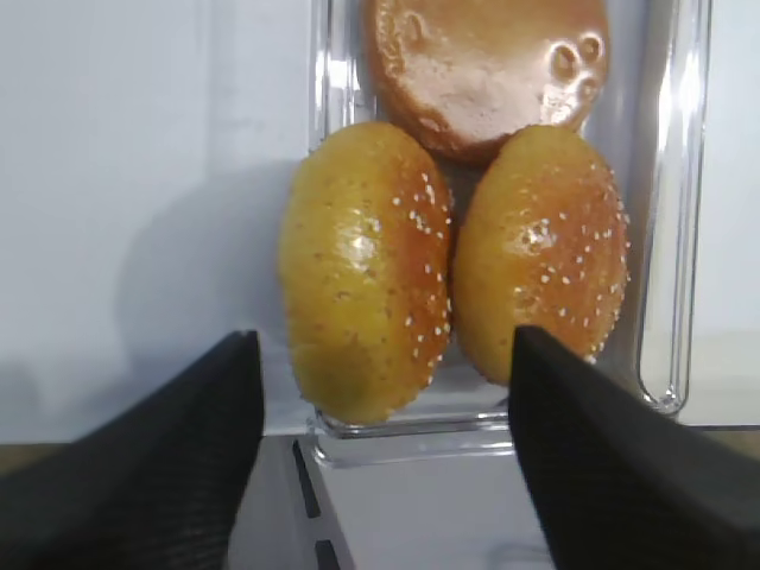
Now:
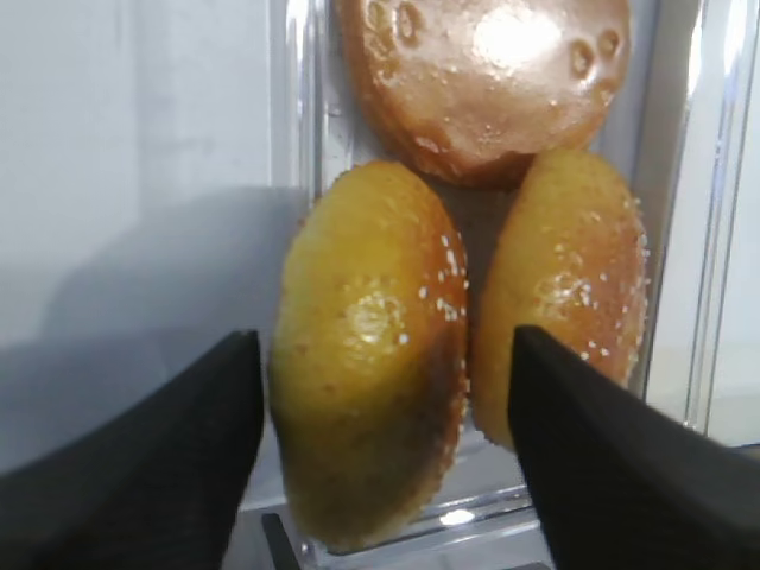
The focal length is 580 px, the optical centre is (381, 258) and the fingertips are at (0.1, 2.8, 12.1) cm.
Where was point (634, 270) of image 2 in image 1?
[601, 221]
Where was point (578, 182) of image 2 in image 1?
[546, 144]
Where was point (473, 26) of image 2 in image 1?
[470, 33]
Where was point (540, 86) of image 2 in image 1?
[529, 80]
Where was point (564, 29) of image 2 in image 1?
[550, 36]
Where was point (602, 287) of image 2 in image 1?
[562, 224]
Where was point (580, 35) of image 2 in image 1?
[563, 40]
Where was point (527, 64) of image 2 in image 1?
[518, 63]
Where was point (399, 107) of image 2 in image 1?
[406, 94]
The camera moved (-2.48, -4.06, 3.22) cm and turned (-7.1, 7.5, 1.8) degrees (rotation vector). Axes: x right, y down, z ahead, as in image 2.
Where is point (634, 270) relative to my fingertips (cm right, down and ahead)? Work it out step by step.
Match in image 1: (601, 221)
Lens distortion: small
With the camera's turn undone = (601, 221) rotated by (7.1, -7.5, -1.8) degrees = (518, 145)
Disparity in y = 145 - 270 = -125 px
Pixels from centre = 145 - 258 = -113 px
Depth = (focal length * move down - pixels from centre * move ahead) / disparity = (580 * (-4.06) - (-113) * 3.22) / (-125) = (-2354.8 - (-363.86)) / (-125) = -1990.94 / (-125) = 15.9 cm
Right of the camera = (x - centre x) * depth / focal length = (634 - 381) * 15.9 / 580 = 6.9 cm
Down from the camera = (y - centre y) * depth / focal length = (270 - 258) * 15.9 / 580 = 0.3 cm
Offset = (right, down, depth) - fingertips = (6.9, 0.3, 15.9) - (0.1, 2.8, 12.1) = (6.8, -2.5, 3.8) cm
If I closed now, would that point be between the fingertips? no
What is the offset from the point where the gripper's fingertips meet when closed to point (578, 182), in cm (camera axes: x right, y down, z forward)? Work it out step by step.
Match in image 1: (546, 144)
Lens distortion: small
With the camera's turn undone = (546, 144) rotated by (7.1, -7.5, -1.8) degrees = (466, 67)
Disparity in y = 67 - 182 = -115 px
Pixels from centre = 67 - 258 = -191 px
Depth = (focal length * move down - pixels from centre * move ahead) / disparity = (580 * (-4.06) - (-191) * 3.22) / (-115) = (-2354.8 - (-615.02)) / (-115) = -1739.78 / (-115) = 15.1 cm
Right of the camera = (x - centre x) * depth / focal length = (578 - 381) * 15.1 / 580 = 5.1 cm
Down from the camera = (y - centre y) * depth / focal length = (182 - 258) * 15.1 / 580 = -2.0 cm
Offset = (right, down, depth) - fingertips = (5.1, -2.0, 15.1) - (0.1, 2.8, 12.1) = (5.0, -4.8, 3.0) cm
If I closed now, would that point be between the fingertips? no
